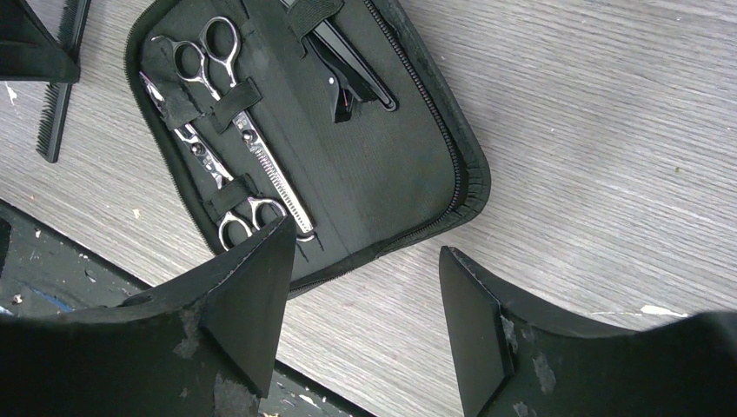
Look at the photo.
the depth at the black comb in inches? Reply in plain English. It's about 11.7 inches away.
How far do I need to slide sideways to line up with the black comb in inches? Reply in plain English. Approximately 9.8 inches to the left.
